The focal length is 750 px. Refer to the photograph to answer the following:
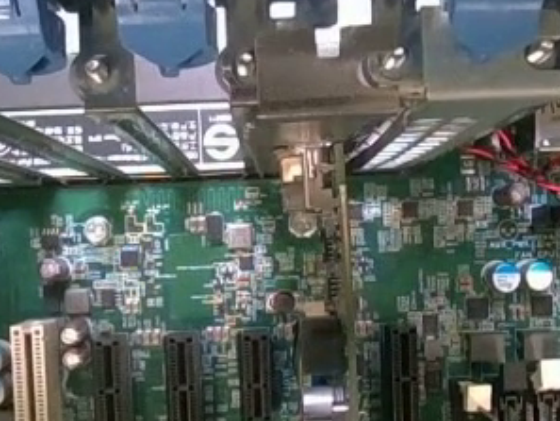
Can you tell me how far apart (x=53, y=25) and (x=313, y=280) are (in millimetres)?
131

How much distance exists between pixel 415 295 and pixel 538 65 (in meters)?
0.12

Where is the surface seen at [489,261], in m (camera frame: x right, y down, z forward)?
(0.060, 0.015, 0.213)

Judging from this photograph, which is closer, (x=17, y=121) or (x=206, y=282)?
(x=17, y=121)

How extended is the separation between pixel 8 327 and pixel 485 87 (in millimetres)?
157

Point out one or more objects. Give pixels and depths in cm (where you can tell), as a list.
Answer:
- gpu (317, 420)
- green motherboard (172, 238): 21.1 cm

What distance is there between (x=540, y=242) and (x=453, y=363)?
0.04 meters

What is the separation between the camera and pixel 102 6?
10.0cm

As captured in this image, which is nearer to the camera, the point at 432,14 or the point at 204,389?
the point at 432,14

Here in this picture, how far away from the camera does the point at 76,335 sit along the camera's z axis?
200mm

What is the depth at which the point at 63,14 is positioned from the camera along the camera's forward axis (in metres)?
0.10

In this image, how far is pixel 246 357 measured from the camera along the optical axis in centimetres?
20.5

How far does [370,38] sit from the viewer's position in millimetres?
104

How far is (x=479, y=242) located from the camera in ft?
0.70

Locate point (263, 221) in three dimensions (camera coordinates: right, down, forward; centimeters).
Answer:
(-0.5, 0.4, 21.2)

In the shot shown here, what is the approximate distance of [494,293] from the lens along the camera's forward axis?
21.3 cm

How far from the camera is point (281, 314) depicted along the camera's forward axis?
211 millimetres

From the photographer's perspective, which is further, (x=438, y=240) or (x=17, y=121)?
(x=438, y=240)
